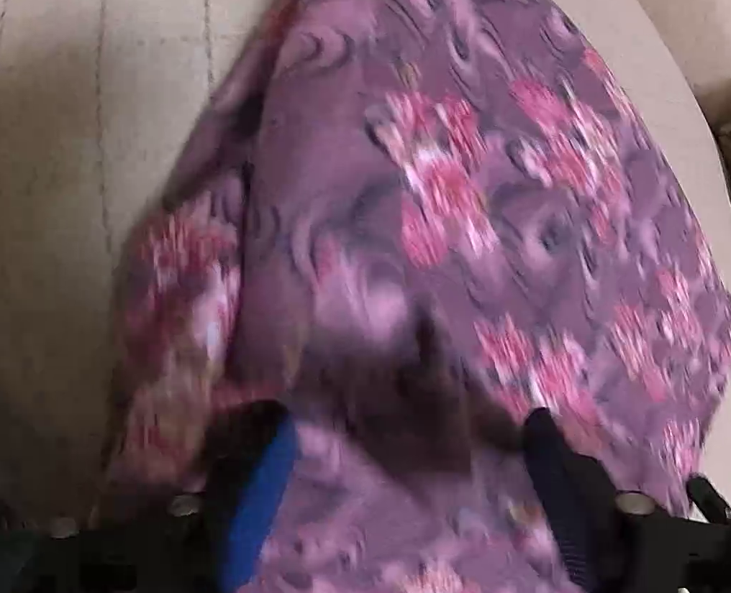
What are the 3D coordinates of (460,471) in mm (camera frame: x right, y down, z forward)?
(28, 53, 123)

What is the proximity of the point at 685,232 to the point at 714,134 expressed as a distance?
1.597 ft

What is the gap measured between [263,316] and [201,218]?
0.028 m

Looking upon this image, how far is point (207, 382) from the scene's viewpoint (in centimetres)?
9.6

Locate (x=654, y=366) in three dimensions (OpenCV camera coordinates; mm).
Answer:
(151, 37, 197)

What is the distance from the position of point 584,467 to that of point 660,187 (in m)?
0.191

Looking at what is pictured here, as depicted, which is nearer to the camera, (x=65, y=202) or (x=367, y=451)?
(x=65, y=202)

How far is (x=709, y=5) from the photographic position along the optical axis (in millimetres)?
360

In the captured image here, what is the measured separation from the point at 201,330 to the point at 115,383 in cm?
2.7

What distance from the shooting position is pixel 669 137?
13.14 inches

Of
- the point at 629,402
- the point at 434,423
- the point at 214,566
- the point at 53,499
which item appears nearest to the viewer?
the point at 214,566

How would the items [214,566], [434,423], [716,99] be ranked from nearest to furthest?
[214,566] < [434,423] < [716,99]

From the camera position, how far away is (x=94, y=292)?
3.63 inches

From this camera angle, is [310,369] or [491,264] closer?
[310,369]

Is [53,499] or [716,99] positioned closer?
[53,499]

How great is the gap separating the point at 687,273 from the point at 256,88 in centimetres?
26.2

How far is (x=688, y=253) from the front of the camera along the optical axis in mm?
224

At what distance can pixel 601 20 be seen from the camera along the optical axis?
0.952 ft

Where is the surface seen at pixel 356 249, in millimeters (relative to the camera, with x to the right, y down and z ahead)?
(-2, -11, 106)

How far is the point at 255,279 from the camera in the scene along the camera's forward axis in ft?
0.328

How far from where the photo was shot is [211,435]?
94mm

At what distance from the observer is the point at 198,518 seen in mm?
69

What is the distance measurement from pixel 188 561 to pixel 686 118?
58.7cm
